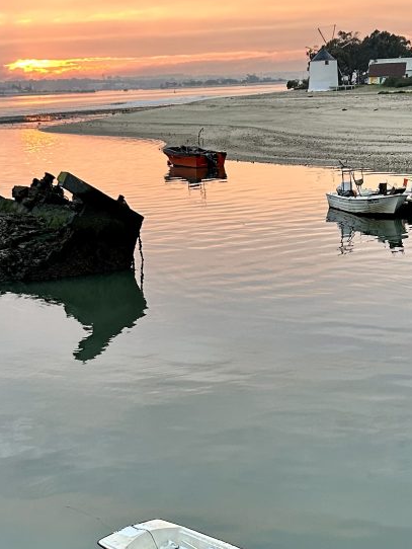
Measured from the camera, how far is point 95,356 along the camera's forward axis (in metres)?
19.9

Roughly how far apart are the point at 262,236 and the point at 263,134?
43.5 metres

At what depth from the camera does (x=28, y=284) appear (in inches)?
1094

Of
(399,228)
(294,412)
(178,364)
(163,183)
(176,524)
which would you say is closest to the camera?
(176,524)

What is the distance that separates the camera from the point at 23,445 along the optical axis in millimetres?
14671

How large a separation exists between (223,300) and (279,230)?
1087 cm

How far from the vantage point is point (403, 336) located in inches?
770

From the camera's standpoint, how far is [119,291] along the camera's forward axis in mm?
26174

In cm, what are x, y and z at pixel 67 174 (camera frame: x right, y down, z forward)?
(-443, -319, 2735)

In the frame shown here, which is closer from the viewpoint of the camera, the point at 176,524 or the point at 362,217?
the point at 176,524

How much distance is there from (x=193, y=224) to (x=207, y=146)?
35658 millimetres

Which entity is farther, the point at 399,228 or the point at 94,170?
the point at 94,170

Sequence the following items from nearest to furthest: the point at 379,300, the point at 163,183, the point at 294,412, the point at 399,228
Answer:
the point at 294,412 < the point at 379,300 < the point at 399,228 < the point at 163,183

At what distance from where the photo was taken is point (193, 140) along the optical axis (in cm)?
7678

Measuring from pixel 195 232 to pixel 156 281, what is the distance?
315 inches

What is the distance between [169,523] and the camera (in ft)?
36.3

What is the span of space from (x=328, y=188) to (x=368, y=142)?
17462 millimetres

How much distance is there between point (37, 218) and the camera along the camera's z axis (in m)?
29.5

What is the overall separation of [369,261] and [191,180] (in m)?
24.2

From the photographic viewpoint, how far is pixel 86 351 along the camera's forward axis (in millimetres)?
20304

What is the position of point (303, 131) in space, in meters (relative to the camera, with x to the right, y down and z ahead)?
(8.37, -12.34, 73.64)

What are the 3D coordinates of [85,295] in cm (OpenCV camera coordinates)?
(-372, 64, 2636)

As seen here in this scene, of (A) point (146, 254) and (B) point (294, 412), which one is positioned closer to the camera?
(B) point (294, 412)
